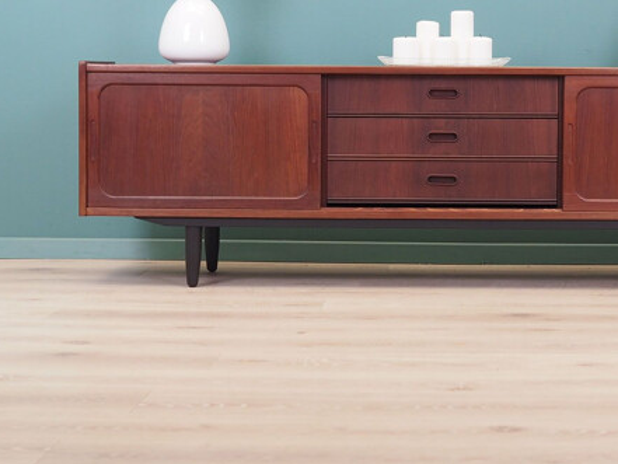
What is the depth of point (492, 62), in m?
3.053
